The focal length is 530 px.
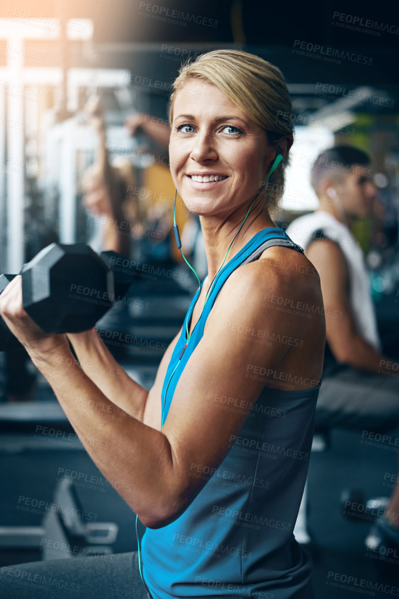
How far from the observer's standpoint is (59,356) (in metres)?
0.71

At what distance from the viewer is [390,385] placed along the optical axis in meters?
2.08

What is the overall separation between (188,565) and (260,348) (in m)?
0.41

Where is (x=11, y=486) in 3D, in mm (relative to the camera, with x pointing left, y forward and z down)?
(1039, 2941, 1036)

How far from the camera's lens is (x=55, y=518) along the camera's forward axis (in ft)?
7.11

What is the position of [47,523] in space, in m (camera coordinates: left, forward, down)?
(0.63, 2.20, 0.93)

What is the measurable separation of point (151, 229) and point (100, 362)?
1213cm

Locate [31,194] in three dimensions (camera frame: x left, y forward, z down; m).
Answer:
(1.15, 3.64, -0.72)

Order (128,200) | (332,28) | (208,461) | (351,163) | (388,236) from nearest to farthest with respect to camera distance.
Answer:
(208,461) < (351,163) < (332,28) < (128,200) < (388,236)

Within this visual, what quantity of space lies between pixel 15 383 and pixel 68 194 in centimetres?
231

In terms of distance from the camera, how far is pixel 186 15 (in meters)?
3.10

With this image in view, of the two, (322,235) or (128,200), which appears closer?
(322,235)

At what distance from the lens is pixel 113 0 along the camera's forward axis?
123 inches

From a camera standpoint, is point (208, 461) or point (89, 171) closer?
point (208, 461)

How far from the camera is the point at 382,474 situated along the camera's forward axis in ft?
10.5

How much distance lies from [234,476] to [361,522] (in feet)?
6.54

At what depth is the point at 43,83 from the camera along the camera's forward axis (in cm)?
515

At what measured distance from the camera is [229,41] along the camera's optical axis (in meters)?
3.22

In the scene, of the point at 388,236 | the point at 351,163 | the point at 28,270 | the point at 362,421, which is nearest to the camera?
the point at 28,270

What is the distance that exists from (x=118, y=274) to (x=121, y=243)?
243 cm

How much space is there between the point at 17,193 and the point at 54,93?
120 cm

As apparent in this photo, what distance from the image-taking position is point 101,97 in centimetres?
545

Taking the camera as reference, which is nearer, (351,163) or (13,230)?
(351,163)
